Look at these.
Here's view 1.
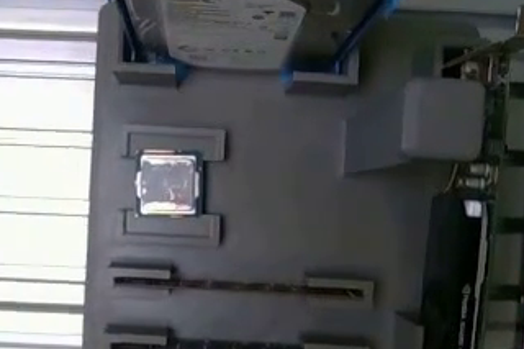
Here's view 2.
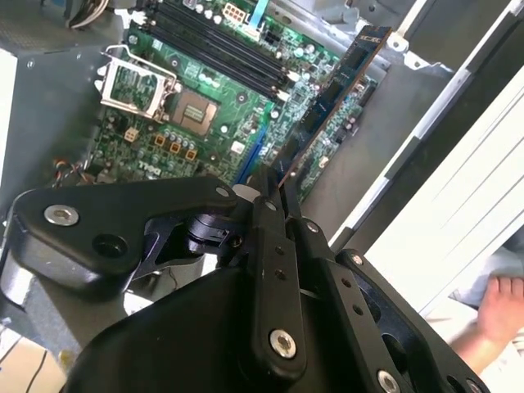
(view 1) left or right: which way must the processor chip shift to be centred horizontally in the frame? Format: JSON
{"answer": "right"}

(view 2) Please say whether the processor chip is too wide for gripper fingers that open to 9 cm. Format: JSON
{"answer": false}

